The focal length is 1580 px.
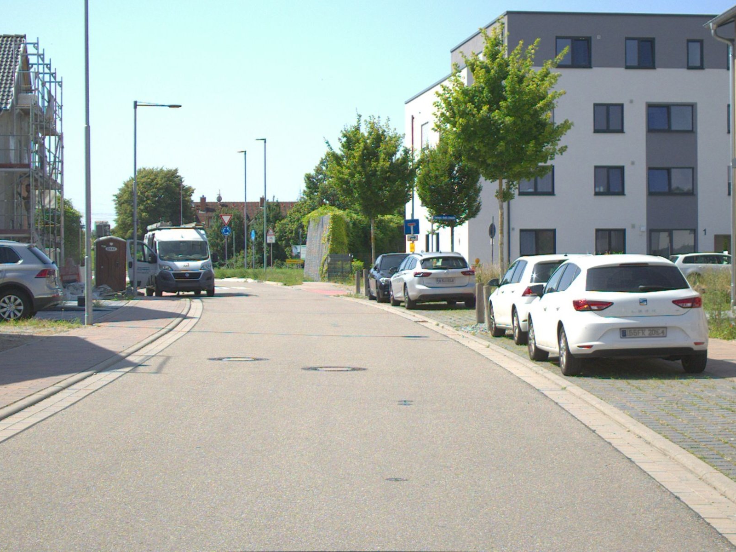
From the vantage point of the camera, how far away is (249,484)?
10.4 metres

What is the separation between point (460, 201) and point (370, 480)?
169ft

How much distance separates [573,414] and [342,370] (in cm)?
544

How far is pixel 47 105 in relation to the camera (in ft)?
161

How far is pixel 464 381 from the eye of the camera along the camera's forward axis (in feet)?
61.5

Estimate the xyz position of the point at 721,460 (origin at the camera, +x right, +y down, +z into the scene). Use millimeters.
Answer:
(2593, 1347, 11621)

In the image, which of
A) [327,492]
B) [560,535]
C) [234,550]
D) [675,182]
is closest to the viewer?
[234,550]

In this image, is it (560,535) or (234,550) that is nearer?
(234,550)

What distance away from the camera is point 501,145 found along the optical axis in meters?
30.4

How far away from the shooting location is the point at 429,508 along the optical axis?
947cm

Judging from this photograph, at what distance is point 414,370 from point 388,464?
884 cm

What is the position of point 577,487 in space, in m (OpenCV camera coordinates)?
(1.40, 1.40, 10.52)

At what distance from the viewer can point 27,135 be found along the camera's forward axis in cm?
4926

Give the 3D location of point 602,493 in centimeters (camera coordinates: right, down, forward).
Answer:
(151, 140, 1021)

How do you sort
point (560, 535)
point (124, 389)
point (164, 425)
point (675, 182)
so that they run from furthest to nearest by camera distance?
point (675, 182) > point (124, 389) > point (164, 425) > point (560, 535)

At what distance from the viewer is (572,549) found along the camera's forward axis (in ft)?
27.1

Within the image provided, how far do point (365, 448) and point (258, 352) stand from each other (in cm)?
1099

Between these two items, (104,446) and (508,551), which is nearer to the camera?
(508,551)

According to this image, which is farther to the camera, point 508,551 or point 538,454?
point 538,454

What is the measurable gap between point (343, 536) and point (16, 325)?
68.4 feet

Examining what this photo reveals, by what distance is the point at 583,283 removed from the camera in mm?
18835

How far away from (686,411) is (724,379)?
3.49m

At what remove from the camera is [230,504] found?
30.9 ft
